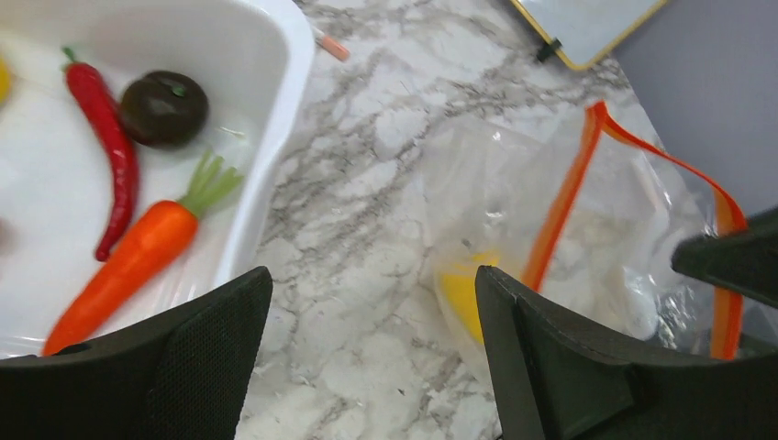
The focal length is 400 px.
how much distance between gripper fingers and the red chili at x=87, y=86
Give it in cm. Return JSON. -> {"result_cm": 31.4}
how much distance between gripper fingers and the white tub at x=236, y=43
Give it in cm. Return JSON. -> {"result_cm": 22.1}
